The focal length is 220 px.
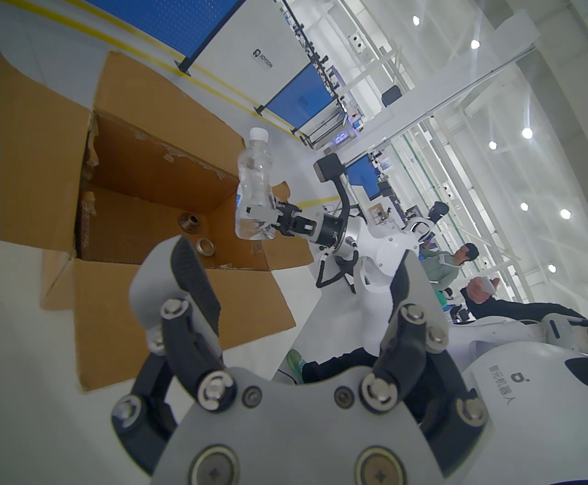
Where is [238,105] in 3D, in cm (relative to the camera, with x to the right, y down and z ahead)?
(-69.1, -177.3, 275.2)

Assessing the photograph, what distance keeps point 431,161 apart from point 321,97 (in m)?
3.29

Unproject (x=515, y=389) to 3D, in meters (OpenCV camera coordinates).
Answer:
(0.309, 0.203, 0.271)

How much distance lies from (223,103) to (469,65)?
3.92 metres

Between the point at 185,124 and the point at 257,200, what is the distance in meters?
0.23

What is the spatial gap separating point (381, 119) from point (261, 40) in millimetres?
3151

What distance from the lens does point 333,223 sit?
1.205ft

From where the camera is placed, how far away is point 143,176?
1.354ft

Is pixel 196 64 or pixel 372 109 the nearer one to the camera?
pixel 196 64

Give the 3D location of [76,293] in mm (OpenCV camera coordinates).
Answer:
(-198, 45, 189)

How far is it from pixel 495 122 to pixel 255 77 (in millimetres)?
4747

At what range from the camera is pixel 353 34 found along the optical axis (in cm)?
420.2

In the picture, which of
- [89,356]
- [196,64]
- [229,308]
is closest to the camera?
[89,356]

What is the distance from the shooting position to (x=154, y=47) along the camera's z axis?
1595 mm

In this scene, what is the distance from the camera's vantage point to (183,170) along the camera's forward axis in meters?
0.43

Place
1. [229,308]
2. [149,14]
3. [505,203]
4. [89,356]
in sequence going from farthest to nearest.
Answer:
[505,203], [149,14], [229,308], [89,356]

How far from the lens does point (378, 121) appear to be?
4.47 metres

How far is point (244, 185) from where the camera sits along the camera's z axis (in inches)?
14.02

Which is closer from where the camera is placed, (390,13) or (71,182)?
(71,182)

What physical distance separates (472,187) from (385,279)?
19.815 feet

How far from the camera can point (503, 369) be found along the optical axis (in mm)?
308

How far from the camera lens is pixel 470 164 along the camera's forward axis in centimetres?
465.7

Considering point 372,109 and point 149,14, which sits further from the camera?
point 372,109
